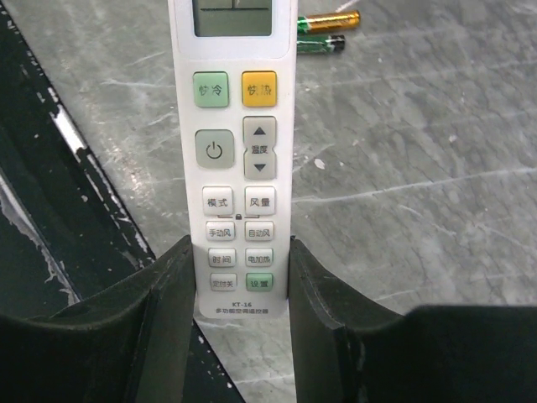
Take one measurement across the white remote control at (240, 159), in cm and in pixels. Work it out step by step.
Real size ≈ 3.4 cm
Endpoints: (183, 159), (292, 159)
Size in pixels = 292 - 183 = 109 px
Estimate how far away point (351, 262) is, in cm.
26.1
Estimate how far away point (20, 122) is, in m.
0.25
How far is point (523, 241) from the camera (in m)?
0.26
